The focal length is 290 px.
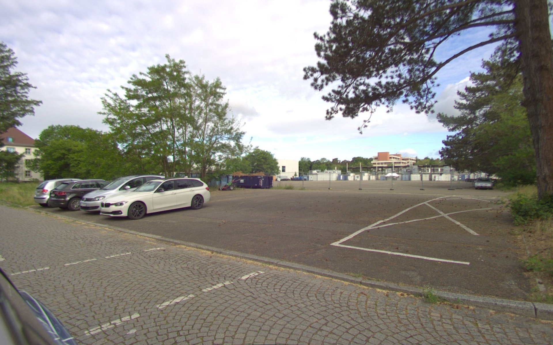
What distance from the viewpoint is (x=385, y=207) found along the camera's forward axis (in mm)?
12052

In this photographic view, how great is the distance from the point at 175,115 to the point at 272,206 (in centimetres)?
1127

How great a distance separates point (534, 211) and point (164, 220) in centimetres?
1134

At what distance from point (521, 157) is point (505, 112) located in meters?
5.33

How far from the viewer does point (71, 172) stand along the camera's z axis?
73.2m

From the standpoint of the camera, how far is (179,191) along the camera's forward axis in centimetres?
1212

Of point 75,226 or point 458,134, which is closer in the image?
point 75,226

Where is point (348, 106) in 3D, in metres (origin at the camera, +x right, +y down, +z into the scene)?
(3.08, -2.56, 11.69)

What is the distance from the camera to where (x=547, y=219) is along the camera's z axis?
292 inches

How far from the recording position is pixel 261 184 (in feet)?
113

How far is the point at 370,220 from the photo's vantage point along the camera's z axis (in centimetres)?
899

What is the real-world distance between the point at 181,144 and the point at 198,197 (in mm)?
10432

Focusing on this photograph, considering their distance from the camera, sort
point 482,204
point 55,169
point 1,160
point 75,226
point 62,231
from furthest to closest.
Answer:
point 55,169
point 1,160
point 482,204
point 75,226
point 62,231

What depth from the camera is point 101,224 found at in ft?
33.3

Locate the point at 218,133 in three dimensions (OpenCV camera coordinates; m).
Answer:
(-4.54, -3.13, 24.44)

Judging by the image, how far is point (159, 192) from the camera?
11.5 metres

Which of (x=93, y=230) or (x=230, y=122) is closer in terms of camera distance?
(x=93, y=230)

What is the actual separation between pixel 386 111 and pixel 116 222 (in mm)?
11247

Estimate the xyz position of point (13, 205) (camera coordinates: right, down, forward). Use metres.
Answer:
(-15.79, 1.99, 17.56)

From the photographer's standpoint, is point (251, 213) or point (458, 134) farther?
point (458, 134)

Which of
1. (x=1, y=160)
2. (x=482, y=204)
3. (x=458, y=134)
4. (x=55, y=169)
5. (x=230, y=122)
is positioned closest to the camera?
(x=482, y=204)

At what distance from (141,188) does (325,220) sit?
7923 mm

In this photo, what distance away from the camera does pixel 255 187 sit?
114 feet
